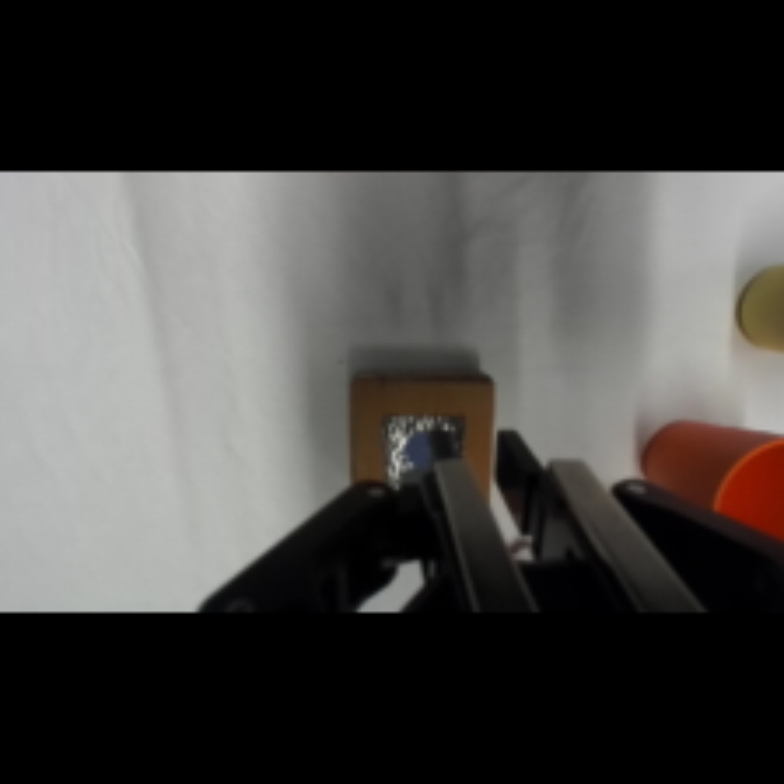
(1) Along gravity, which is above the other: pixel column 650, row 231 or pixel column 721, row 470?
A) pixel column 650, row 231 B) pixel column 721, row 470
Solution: B) pixel column 721, row 470
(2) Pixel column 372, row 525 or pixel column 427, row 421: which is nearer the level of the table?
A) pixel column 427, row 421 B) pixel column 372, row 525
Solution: A) pixel column 427, row 421
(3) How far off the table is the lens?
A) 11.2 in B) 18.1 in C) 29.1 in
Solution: A) 11.2 in
